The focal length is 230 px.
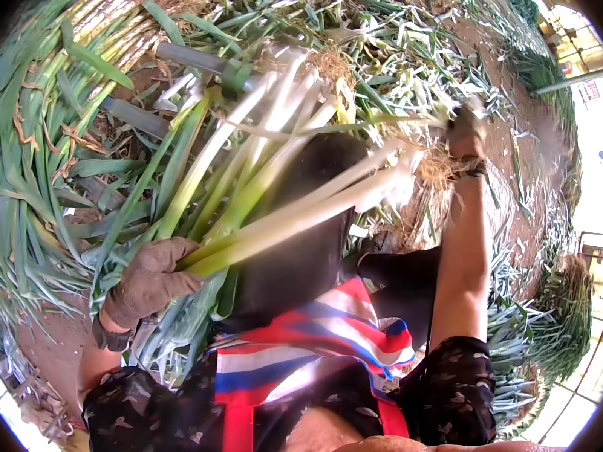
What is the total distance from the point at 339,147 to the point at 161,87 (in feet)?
2.44

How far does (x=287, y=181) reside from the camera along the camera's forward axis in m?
0.37

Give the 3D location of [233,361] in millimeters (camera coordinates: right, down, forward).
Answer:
(-78, 158, 228)

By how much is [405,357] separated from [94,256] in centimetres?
65.8

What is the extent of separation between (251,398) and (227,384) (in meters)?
0.03

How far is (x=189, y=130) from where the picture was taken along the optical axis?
373 mm

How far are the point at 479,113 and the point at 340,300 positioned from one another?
4.244 feet

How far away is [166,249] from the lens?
215 mm

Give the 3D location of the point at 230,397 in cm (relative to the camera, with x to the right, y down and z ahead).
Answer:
(-6.5, 16.2, 16.6)

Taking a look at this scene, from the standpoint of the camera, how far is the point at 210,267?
0.760ft

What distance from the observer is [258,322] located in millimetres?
333

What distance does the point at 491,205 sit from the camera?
950 millimetres

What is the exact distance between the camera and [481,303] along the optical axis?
9.32 inches

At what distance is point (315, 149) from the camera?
1.232ft

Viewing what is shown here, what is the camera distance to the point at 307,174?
38.1 centimetres

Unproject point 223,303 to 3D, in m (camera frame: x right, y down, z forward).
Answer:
(-0.124, 0.125, 0.339)

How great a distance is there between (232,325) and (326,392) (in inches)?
7.70
